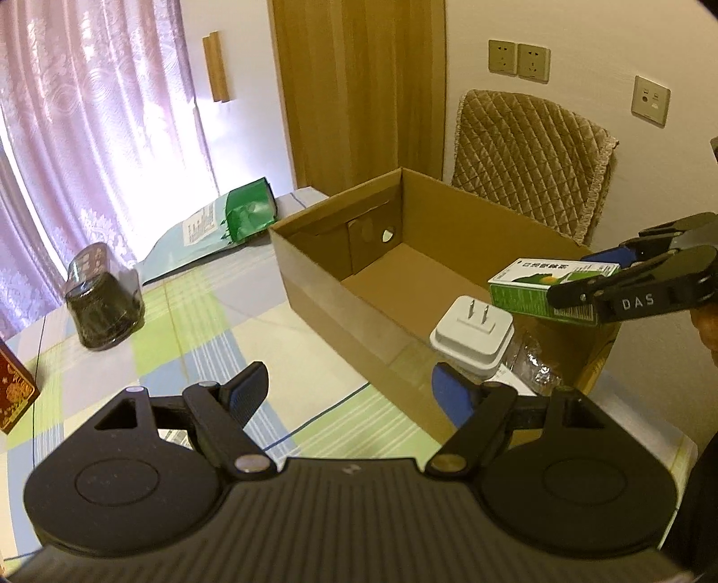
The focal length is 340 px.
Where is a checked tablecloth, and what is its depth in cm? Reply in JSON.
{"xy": [202, 331], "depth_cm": 41.4}
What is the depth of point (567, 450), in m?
0.056
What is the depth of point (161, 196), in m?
1.219
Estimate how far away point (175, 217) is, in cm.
130.5
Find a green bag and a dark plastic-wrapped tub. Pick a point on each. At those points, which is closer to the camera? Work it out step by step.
Green bag: pixel (246, 211), depth ≈ 52.3 cm
Dark plastic-wrapped tub: pixel (102, 309), depth ≈ 38.0 cm
Compare the depths: 38.0 < 52.3
Closer to the camera: dark plastic-wrapped tub
